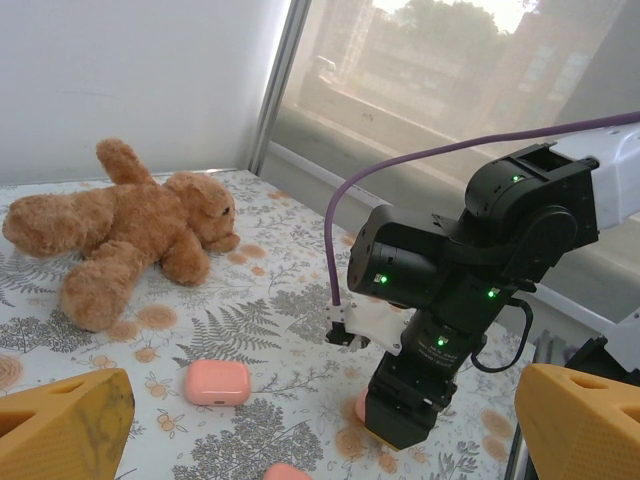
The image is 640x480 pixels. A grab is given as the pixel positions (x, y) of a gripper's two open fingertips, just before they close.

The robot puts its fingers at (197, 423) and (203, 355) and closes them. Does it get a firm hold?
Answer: Yes

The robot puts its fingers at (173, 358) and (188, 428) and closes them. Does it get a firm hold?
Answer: No

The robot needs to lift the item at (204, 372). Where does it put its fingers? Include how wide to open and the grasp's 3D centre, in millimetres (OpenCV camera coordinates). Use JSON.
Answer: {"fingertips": [[216, 354], [221, 428]], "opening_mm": 86, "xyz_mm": [-91, 139, 369]}

